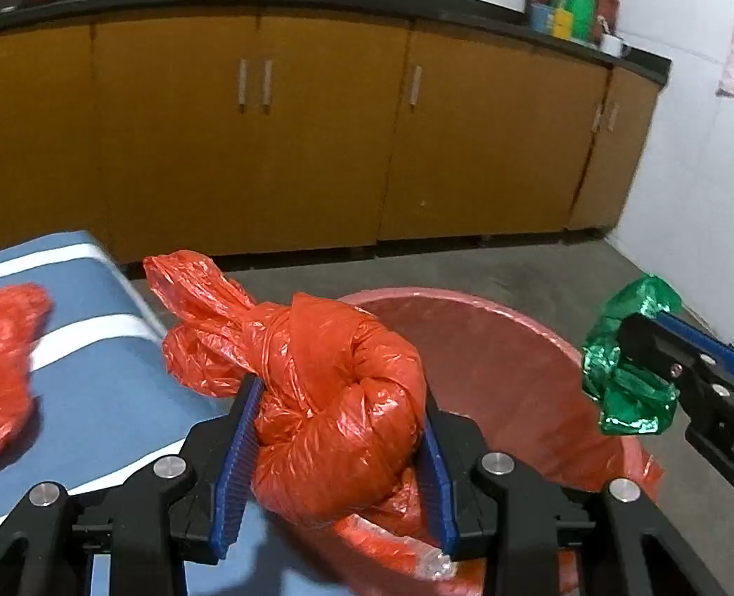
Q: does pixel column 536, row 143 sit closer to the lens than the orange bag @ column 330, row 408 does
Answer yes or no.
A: No
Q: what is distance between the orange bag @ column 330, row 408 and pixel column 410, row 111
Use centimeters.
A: 108.6
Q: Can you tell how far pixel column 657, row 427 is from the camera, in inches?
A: 5.5
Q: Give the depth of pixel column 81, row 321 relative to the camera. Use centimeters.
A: 27.7
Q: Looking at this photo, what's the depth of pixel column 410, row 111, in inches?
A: 41.3
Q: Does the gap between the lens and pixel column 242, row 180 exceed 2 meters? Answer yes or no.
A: No
